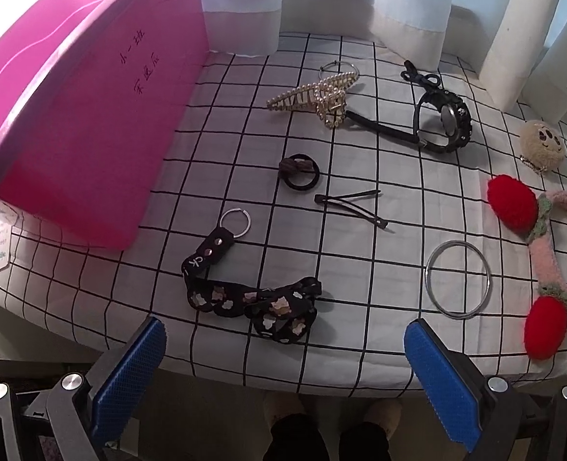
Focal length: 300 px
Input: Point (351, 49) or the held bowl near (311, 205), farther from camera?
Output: Held bowl not found.
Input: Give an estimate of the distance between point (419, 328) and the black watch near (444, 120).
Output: 272 mm.
